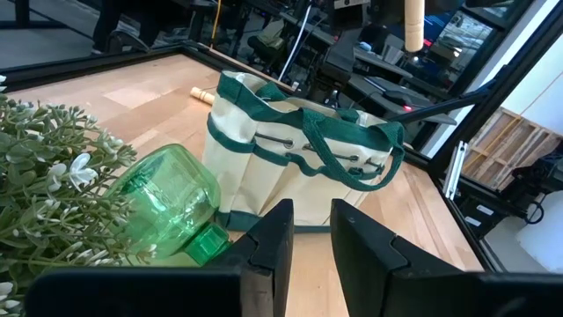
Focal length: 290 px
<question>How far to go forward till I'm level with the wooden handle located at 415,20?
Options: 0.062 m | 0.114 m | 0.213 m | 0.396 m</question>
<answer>0.213 m</answer>
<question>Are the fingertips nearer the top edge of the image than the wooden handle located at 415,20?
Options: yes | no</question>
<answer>no</answer>
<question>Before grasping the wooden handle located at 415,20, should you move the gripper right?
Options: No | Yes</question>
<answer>Yes</answer>
